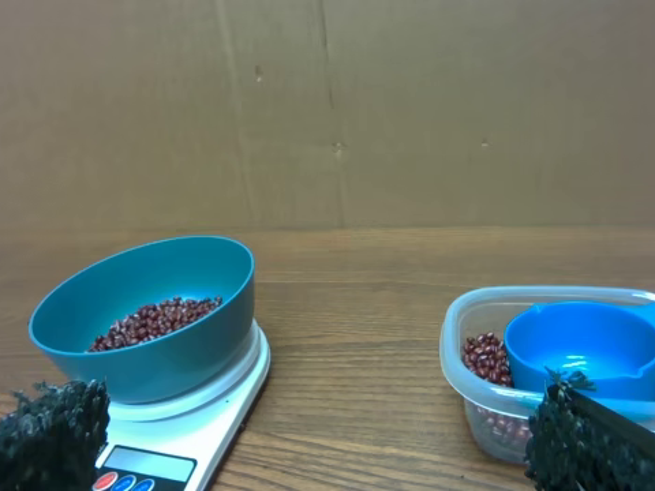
### How far from the camera would you say pixel x=273, y=437 is? Answer in mm. Format: JSON
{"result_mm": 325}

### Pixel x=412, y=228 is how far from pixel x=94, y=362? Answer in mm. Format: JSON
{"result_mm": 455}

### Is pixel x=568, y=268 more in the foreground than pixel x=168, y=180? Format: JSON
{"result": true}

